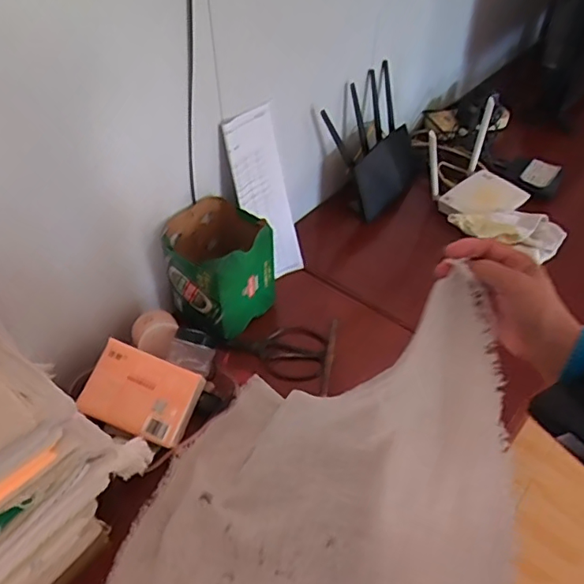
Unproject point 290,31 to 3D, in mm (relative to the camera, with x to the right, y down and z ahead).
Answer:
(-3, -555, 1151)

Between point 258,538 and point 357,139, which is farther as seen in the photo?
point 357,139

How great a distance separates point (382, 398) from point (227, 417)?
224mm

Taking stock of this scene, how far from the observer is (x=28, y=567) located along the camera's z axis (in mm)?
539

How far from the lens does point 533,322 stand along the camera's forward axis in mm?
462

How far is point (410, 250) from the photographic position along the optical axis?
1068 millimetres

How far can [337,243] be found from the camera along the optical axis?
118.8 centimetres

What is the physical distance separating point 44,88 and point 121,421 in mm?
437

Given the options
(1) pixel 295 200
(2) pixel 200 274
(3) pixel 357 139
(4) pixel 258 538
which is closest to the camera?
(4) pixel 258 538

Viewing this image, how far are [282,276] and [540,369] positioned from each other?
0.589 meters

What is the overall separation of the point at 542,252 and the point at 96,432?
2.679 feet

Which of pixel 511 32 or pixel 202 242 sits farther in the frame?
pixel 511 32

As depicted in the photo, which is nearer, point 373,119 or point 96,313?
point 96,313

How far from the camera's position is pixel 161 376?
2.356 ft

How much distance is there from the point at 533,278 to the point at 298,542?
40.7 centimetres

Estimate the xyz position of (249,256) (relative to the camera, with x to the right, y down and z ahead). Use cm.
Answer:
(-6.3, -5.2, 80.3)

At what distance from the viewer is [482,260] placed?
1.582ft

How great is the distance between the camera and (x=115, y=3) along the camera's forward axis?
0.647 m

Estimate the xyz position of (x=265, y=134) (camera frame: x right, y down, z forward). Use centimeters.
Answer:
(-4.4, -26.0, 89.4)

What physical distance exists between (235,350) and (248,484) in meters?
0.255

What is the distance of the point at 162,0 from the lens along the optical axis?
658mm

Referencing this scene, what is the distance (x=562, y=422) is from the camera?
434 millimetres

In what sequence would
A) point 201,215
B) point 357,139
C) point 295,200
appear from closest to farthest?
1. point 201,215
2. point 357,139
3. point 295,200
